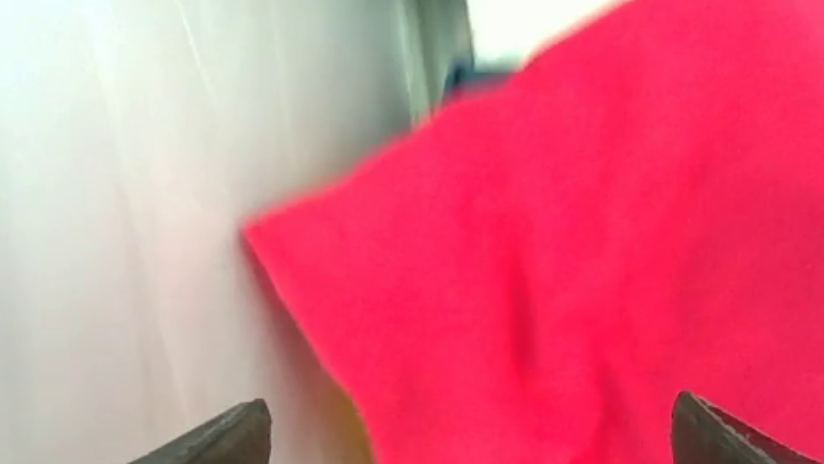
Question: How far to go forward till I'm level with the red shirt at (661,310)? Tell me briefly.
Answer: Approximately 3.4 in.

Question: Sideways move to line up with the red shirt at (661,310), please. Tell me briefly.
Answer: Maybe 2.7 in to the right.

